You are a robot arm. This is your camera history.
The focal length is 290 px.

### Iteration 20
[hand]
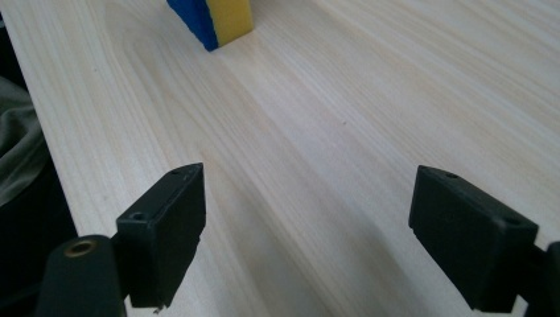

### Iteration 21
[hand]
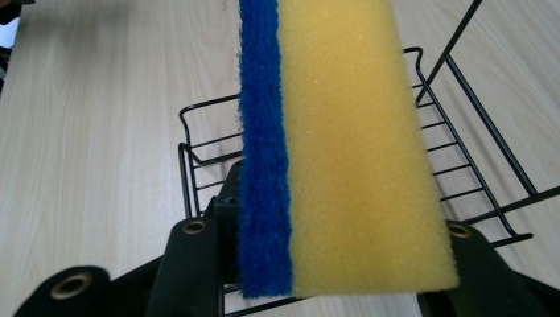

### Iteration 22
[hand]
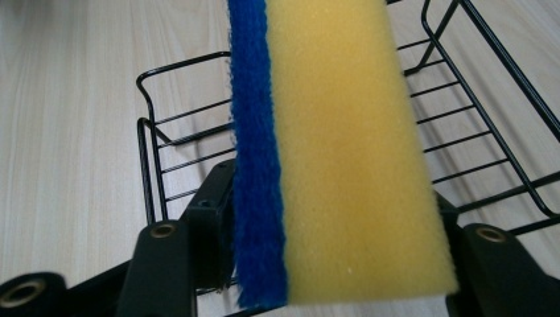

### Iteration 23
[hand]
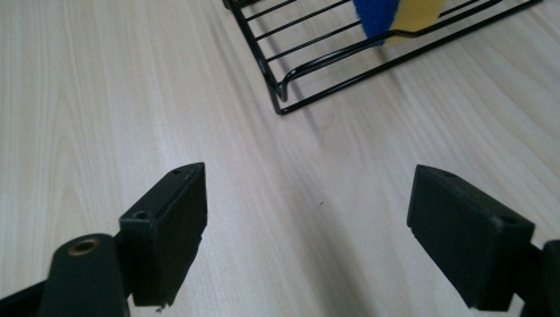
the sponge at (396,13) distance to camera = 5.3 in
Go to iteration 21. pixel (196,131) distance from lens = 10.6 in
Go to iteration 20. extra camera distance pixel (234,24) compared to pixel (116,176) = 1.1 in
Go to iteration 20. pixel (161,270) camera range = 2.7 in
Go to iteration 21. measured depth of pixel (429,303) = 2.5 in
